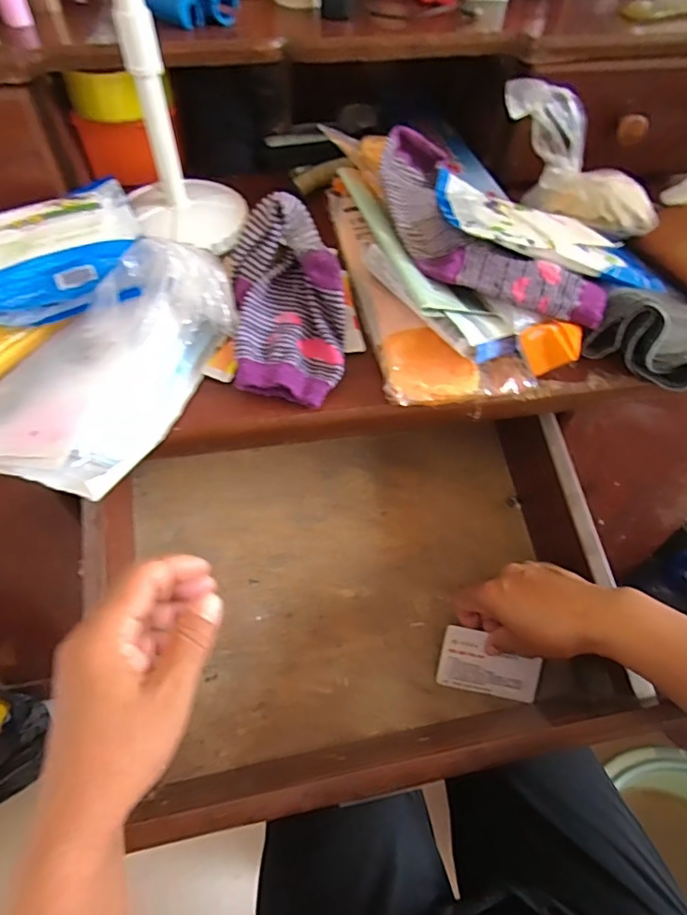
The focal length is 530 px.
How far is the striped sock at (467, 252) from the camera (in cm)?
39.1
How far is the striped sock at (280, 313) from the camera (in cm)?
35.9
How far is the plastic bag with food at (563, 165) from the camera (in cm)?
44.5
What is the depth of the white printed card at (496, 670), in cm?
45.4
